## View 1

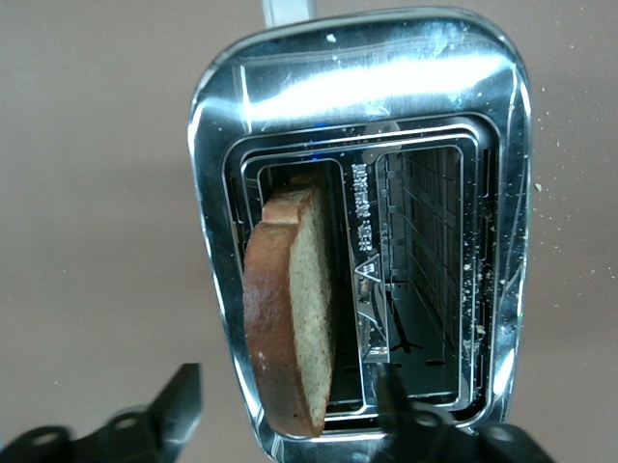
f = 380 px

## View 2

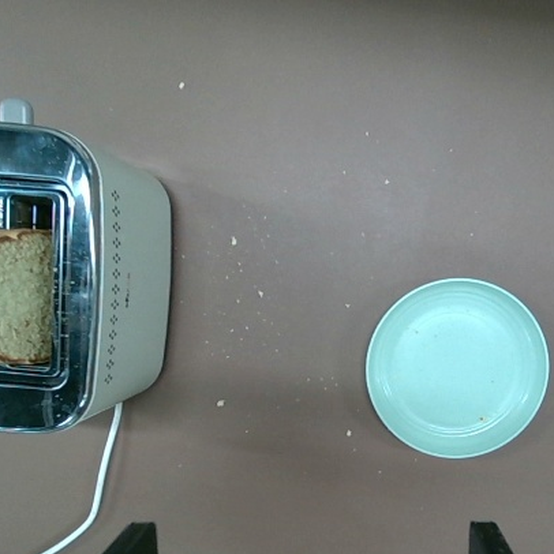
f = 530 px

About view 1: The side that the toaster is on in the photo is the right.
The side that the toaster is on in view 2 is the left.
